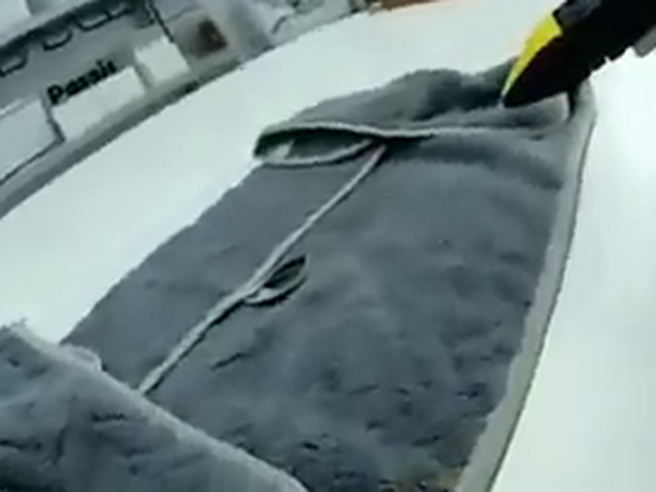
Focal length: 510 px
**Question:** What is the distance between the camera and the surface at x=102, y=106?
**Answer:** Around 218.9 cm.

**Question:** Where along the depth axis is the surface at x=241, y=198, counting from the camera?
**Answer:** Maybe 34.9 cm.

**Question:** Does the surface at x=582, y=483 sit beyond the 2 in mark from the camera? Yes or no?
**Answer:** Yes.

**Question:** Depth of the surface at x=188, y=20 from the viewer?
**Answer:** The surface at x=188, y=20 sits about 268.6 cm away.

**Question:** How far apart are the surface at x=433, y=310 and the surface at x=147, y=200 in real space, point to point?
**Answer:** roughly 35.3 cm

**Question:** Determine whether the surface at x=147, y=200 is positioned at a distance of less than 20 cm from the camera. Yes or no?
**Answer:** No.

